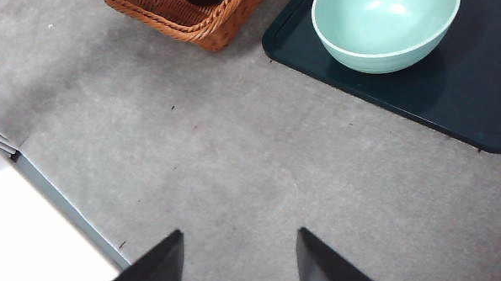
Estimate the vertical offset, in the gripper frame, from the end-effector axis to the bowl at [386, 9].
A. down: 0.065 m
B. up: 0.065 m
B.
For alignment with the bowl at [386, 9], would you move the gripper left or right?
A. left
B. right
B.
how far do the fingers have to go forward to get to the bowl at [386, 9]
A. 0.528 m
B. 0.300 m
B.
